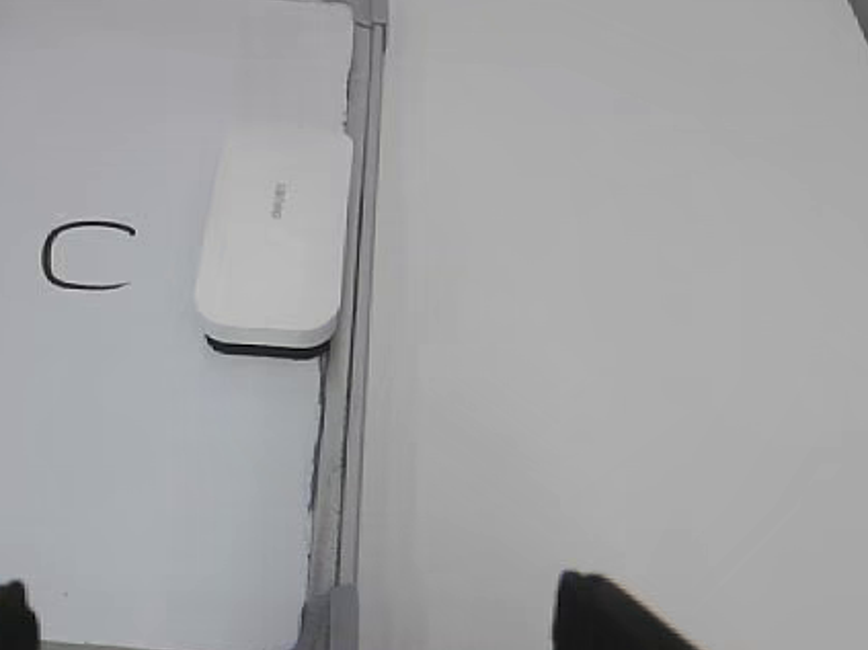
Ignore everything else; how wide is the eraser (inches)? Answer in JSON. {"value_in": 2.4}
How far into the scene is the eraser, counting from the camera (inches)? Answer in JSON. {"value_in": 17.1}
